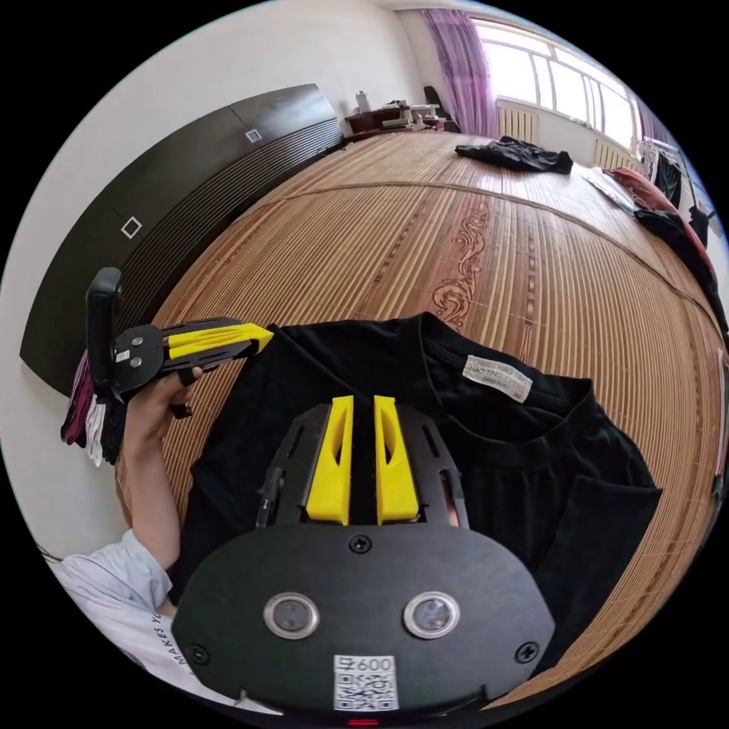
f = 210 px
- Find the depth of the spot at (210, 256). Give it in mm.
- 890 millimetres.
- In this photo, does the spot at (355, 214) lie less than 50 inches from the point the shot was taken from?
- Yes.
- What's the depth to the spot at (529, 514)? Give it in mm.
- 215 millimetres.
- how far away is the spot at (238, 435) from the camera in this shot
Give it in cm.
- 40.2 centimetres.
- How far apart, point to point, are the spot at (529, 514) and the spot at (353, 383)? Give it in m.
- 0.359 metres.
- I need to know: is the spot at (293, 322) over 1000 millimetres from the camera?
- No.
